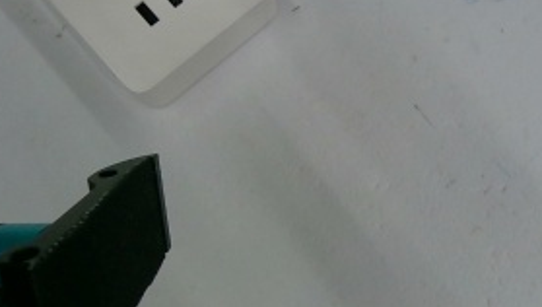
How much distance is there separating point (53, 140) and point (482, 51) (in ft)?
0.758

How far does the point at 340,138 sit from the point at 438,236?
71 millimetres

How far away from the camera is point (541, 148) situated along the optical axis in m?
0.214

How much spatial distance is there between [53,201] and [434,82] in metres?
0.204

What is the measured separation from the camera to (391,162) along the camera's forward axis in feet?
0.710

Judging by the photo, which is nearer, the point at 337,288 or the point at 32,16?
the point at 337,288

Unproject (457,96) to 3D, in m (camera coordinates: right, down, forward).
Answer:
(0.101, -0.031, 0.219)

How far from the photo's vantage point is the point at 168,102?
8.70 inches

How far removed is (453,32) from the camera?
0.223m

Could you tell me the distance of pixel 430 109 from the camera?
0.219 m

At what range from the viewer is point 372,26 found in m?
0.225

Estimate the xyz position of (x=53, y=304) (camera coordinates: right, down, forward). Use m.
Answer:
(-0.031, 0.022, 0.065)

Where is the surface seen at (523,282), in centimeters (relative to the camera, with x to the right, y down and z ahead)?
(13.2, 6.8, 20.7)

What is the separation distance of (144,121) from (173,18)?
0.182 feet

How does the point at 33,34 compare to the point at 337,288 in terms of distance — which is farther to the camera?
the point at 33,34

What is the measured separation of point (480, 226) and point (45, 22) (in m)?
0.251

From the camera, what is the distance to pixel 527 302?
20.6cm

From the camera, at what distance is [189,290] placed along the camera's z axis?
8.42 inches

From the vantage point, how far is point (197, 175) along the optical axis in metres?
0.220
